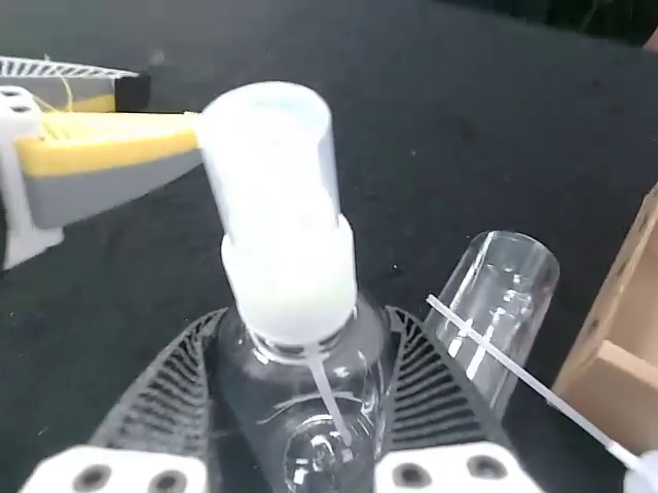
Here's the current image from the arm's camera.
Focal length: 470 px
less depth (the spot at [629, 106] vs the held bottle at [299, 402]):
the held bottle at [299, 402]
estimated depth of the spot at [392, 464]:
7.6 cm
the spot at [364, 212] depth:
25.6 cm
the spot at [315, 377] depth value:
10.6 cm
est. distance the spot at [511, 40] to the held bottle at [299, 402]:
31.7 cm
the spot at [449, 226] range from camera:
24.7 cm
line length the spot at [364, 212] to the spot at [629, 106]:
18.2 cm
